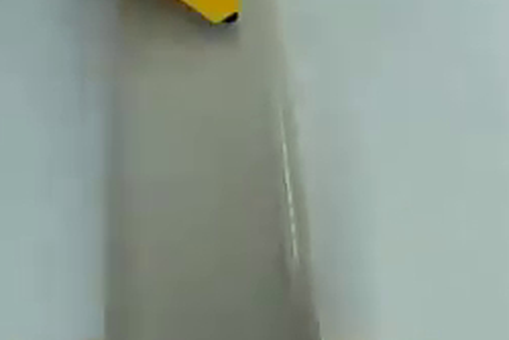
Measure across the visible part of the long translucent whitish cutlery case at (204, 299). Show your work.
Real span ≈ 5.7 cm
Edge pixels: (106, 309), (311, 290)
Span in the image = sqrt((311 - 106)^2 + (309 - 290)^2) = 206 px
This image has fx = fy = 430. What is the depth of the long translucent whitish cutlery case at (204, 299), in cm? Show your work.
Depth = focal length * real span / span in the image = 430 * 5.7 / 206 = 11.9 cm
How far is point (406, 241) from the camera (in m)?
0.137
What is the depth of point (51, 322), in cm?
14.1
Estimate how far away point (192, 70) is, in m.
0.139
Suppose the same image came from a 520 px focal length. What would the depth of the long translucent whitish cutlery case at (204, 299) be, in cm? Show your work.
Depth = focal length * real span / span in the image = 520 * 5.7 / 206 = 14.4 cm
